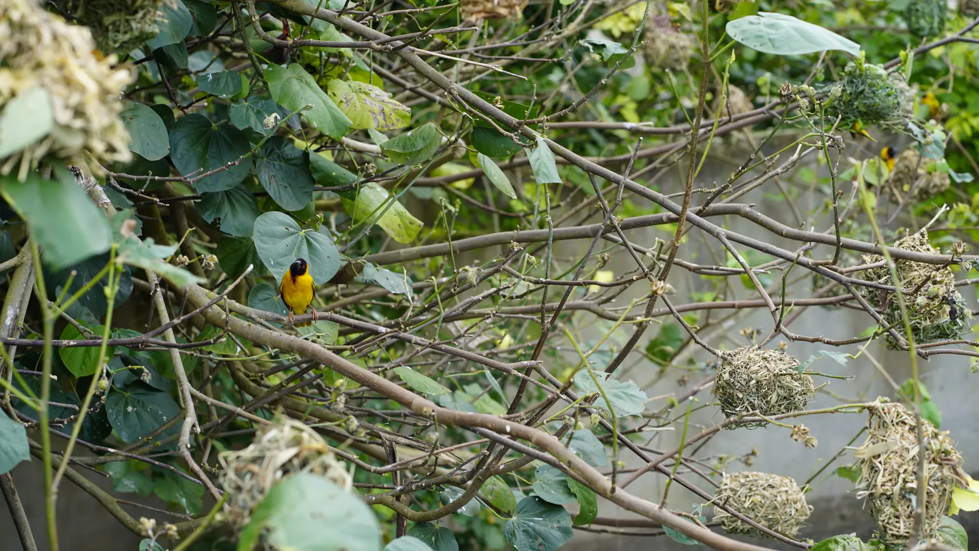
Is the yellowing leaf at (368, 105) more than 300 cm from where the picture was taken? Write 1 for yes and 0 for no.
0
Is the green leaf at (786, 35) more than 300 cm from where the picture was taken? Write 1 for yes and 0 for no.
0
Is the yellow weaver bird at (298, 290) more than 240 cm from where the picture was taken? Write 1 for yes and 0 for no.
0
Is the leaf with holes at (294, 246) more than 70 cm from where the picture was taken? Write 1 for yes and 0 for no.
1
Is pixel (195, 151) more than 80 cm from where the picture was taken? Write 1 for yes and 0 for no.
1
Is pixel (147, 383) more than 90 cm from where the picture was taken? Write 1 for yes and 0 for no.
1
